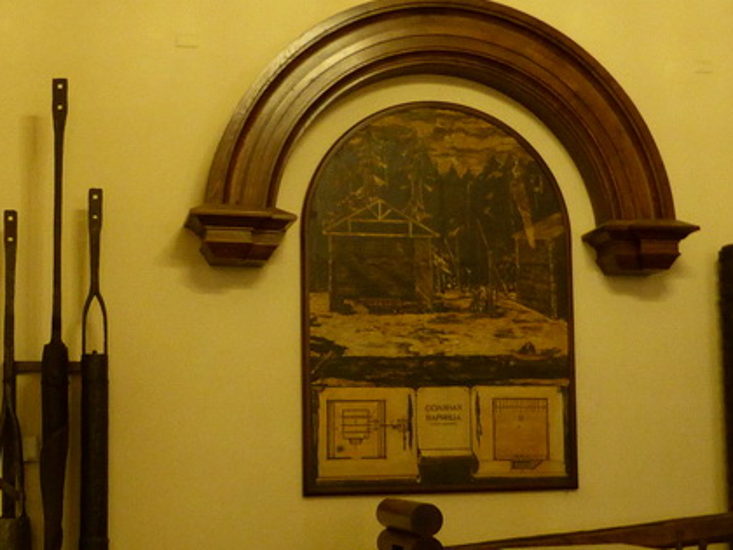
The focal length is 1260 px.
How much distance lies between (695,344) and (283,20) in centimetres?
285

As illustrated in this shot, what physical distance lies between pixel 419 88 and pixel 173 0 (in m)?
1.35

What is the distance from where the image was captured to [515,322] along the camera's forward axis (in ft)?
21.9

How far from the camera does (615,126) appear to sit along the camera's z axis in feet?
22.3

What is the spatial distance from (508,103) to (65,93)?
7.65ft

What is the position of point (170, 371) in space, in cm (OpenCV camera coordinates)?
(-97, 48, 631)

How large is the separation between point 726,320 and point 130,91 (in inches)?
133

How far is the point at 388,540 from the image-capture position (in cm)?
536

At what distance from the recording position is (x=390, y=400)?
646cm

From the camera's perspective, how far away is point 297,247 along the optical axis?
651cm

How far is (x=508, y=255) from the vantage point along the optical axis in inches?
264

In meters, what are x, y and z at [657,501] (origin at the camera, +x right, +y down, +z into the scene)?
(1.59, 1.24, 6.73)

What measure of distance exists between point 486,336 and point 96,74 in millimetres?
2391

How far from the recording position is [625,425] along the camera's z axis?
6.76m

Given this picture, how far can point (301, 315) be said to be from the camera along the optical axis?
6.45 meters

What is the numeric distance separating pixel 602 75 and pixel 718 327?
1.54m

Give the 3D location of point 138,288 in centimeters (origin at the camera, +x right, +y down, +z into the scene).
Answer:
(-113, 7, 633)

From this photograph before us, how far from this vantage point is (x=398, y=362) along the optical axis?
649 cm
